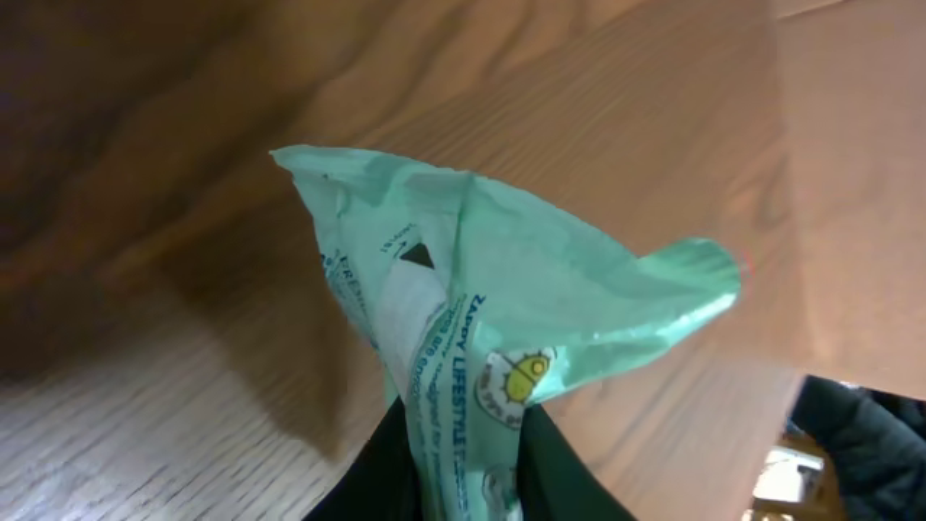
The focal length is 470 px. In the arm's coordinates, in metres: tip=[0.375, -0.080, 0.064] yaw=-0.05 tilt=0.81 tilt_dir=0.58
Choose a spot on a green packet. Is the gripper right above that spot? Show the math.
Green packet: pixel (492, 333)
Going straight down, the gripper lands at: (311, 367)
Gap right in the image ≈ -0.009 m, ignoring height (the point only appears right of the landing spot because of the viewpoint)
Gap up in the image ≈ 0.023 m
Image right, in the arm's axes = (cos(yaw), sin(yaw)) = (cos(-0.05), sin(-0.05)) = (0.999, -0.050)
Image up, in the arm's axes = (-sin(yaw), cos(yaw)) = (0.050, 0.999)
Move = gap right * image right + gap up * image up = -0.009 * (0.999, -0.050) + 0.023 * (0.050, 0.999) = (-0.008, 0.023) m
New position = tip + move = (0.375, -0.080) + (-0.008, 0.023) = (0.367, -0.057) m
Length of the move = sqrt((-0.008)^2 + 0.023^2) = 0.024 m
Lined up (within 0.02 m)? 0.024 >= 0.02, so no
